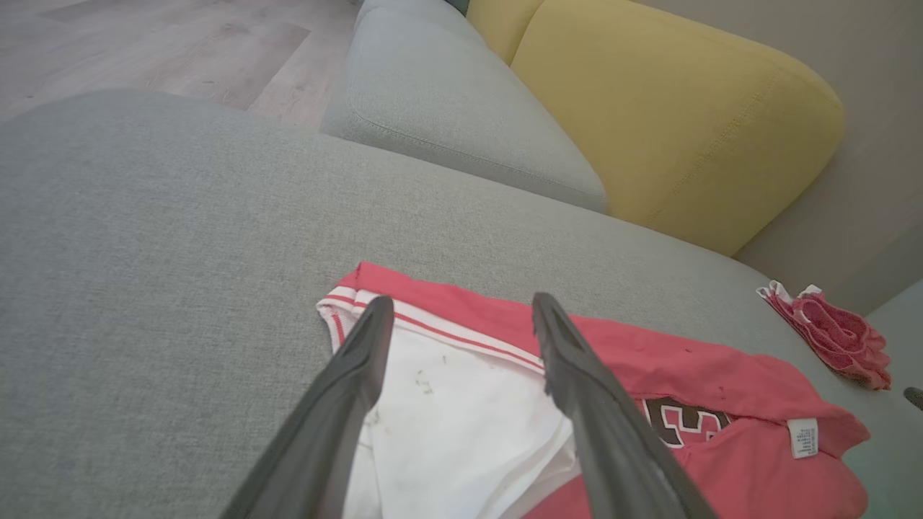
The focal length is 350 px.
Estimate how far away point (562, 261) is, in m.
0.343
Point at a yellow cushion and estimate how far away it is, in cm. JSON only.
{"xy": [700, 120], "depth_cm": 61.9}
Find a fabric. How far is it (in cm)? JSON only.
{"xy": [844, 339], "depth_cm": 43.6}
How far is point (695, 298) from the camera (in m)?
0.393
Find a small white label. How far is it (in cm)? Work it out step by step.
Location: (802, 427)
Opposite edges: (801, 419), (807, 456)
Size in pixels = √((807 - 801)² + (456 - 419)²) = 37 px
Real size ≈ 2.9 cm
Depth = focal length × real size / size in pixels = 350 × 2.9 / 37 = 27.4 cm
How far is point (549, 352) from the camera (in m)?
0.087
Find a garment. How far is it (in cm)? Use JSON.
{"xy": [719, 397], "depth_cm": 26.2}
